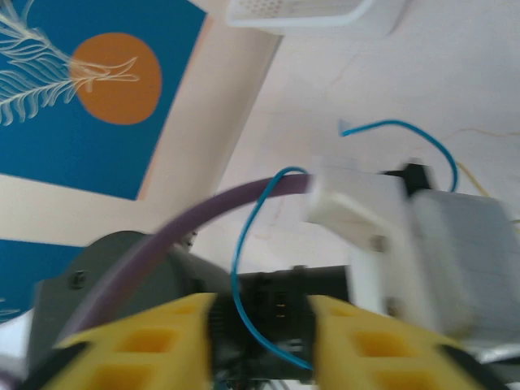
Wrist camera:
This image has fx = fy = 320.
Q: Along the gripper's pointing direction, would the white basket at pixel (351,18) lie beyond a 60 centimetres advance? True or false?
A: False
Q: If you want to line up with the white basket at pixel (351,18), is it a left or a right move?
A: Right
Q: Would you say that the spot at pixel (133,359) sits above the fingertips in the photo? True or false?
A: False
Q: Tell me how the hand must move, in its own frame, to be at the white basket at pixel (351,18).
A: Right 10.5 centimetres, then up 9.1 centimetres, then forward 36.2 centimetres
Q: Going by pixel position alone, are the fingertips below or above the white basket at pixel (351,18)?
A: Below
